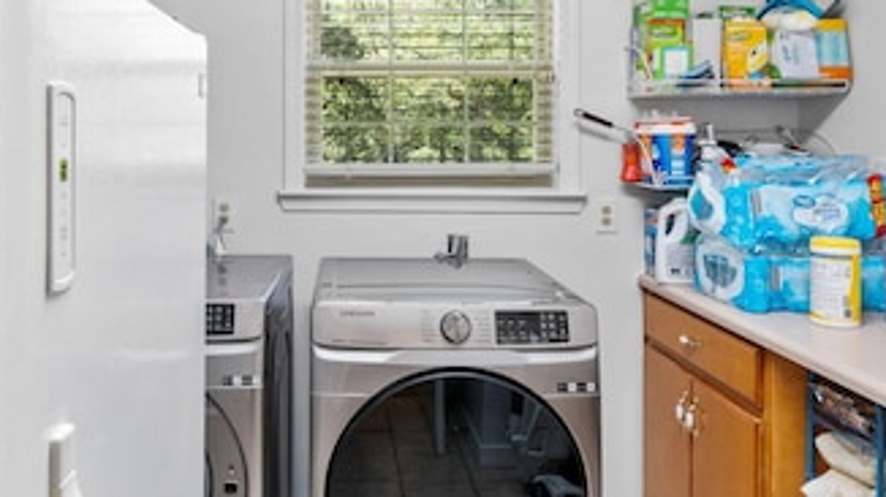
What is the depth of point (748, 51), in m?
2.72
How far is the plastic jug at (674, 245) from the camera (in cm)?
271.7
